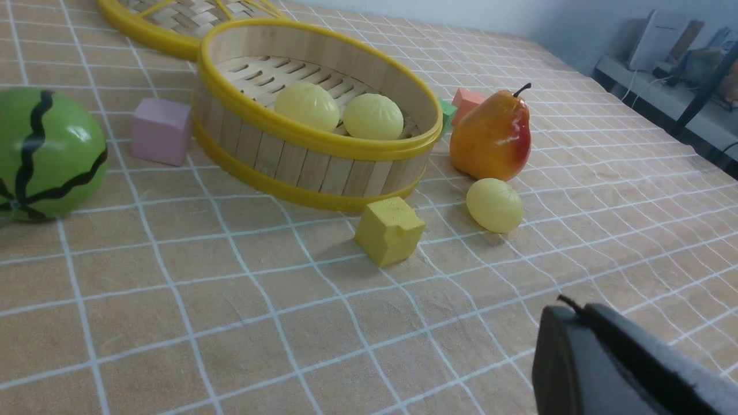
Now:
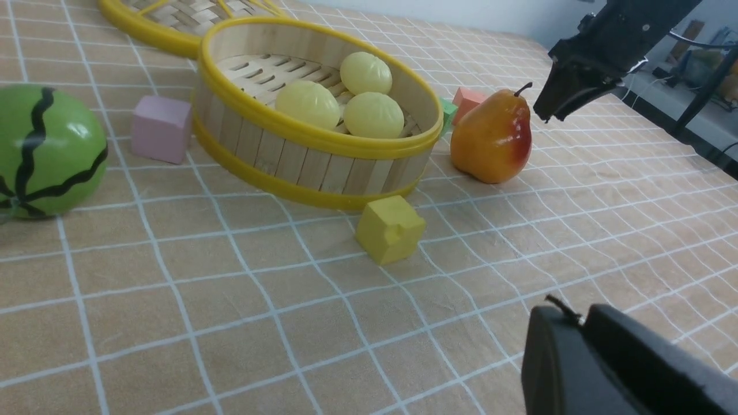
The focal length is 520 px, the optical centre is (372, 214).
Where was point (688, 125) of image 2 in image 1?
[688, 125]
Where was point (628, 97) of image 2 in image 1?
[627, 97]
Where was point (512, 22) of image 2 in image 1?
[511, 23]
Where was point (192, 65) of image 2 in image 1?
[192, 68]
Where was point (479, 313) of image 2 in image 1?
[479, 314]
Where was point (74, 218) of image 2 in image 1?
[74, 220]
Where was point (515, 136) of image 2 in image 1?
[514, 137]
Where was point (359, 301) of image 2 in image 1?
[359, 302]
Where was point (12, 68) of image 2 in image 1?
[12, 71]
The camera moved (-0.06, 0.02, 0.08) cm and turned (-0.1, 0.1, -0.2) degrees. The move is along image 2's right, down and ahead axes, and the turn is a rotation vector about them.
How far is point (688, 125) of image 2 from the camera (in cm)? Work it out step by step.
Match in image 1: (688, 125)
Lens distortion: small
Without the rotation = (688, 125) rotated by (0.1, -0.1, 0.2) degrees = (687, 125)
Disparity in x = 687 − 688 = -1 px, too small to triangulate
Depth by eye ≈ 122.4 cm
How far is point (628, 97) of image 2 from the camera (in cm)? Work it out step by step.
Match in image 1: (627, 97)
Lens distortion: small
Without the rotation = (627, 97) rotated by (0.1, -0.1, 0.2) degrees = (626, 97)
Disparity in x = 626 − 628 = -2 px, too small to triangulate
Depth by eye ≈ 136.4 cm
